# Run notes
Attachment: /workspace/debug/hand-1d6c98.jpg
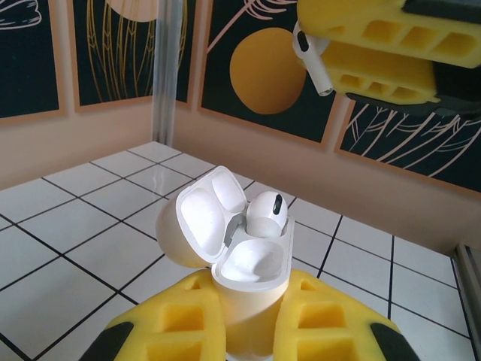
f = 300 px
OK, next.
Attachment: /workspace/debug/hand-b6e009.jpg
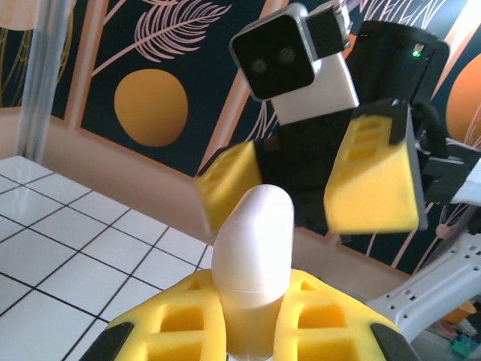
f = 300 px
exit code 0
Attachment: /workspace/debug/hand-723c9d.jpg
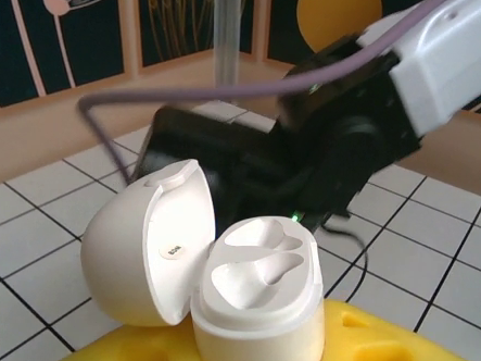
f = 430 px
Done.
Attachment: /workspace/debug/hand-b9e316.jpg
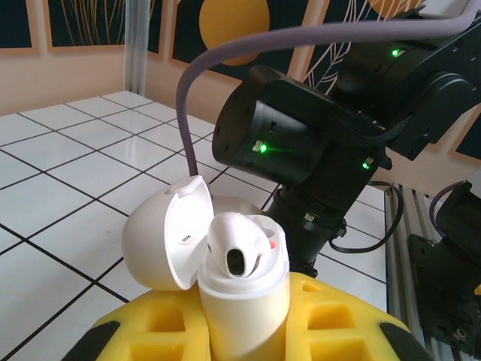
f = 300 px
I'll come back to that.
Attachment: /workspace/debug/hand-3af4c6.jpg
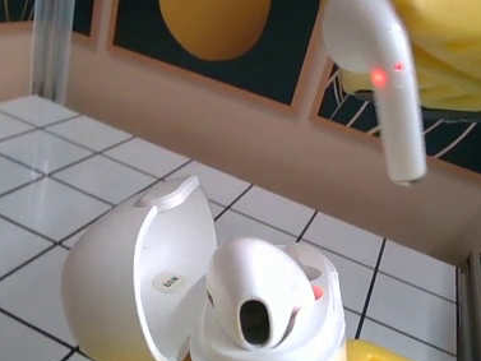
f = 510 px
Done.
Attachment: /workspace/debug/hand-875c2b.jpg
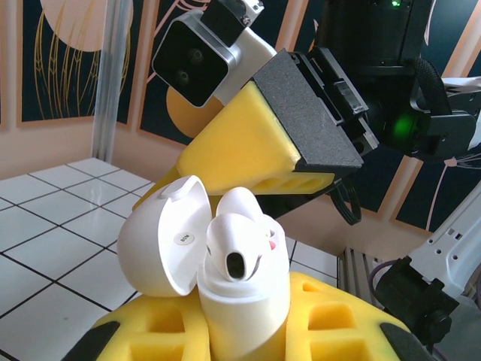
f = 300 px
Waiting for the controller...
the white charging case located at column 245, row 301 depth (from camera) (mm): 59
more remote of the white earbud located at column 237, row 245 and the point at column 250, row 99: point at column 250, row 99
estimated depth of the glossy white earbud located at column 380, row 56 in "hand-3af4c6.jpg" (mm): 74
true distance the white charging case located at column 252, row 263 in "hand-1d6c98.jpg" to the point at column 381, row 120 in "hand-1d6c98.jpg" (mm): 582
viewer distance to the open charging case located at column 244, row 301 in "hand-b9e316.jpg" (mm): 59
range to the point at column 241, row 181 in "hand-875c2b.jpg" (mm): 100
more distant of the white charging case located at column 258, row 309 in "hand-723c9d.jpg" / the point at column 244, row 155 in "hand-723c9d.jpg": point at column 244, row 155 in "hand-723c9d.jpg"
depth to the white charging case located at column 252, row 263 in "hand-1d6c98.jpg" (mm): 86
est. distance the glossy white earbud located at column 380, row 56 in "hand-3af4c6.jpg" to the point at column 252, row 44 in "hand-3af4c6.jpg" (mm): 688
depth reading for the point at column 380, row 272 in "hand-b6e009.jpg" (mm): 744
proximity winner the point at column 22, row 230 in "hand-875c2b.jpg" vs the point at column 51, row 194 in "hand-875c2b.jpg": point at column 22, row 230 in "hand-875c2b.jpg"
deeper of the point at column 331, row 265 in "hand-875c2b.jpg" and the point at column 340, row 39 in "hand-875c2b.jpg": point at column 331, row 265 in "hand-875c2b.jpg"
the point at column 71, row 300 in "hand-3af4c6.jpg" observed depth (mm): 66
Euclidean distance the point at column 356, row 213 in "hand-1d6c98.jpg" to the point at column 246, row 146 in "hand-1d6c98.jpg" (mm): 296
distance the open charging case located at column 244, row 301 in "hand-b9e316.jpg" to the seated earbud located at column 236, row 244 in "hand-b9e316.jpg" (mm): 11
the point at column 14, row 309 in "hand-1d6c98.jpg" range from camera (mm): 307
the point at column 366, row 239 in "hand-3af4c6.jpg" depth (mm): 667
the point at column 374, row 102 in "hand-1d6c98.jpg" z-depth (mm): 146
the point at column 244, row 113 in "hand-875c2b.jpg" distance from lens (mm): 99
